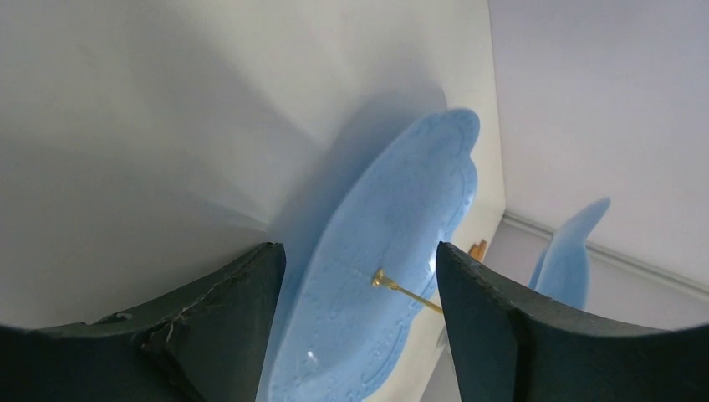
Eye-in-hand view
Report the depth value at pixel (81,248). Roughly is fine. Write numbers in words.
Nine centimetres
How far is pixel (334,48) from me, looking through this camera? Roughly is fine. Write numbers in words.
Fifteen centimetres
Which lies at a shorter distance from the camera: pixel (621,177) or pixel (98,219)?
Pixel (98,219)
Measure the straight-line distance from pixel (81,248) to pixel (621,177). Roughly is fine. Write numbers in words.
Fifty-five centimetres
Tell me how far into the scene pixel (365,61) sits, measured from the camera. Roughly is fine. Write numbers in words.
Seventeen centimetres
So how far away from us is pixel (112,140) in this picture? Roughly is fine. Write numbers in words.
Nine centimetres
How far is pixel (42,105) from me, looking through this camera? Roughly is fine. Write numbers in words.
Eight centimetres
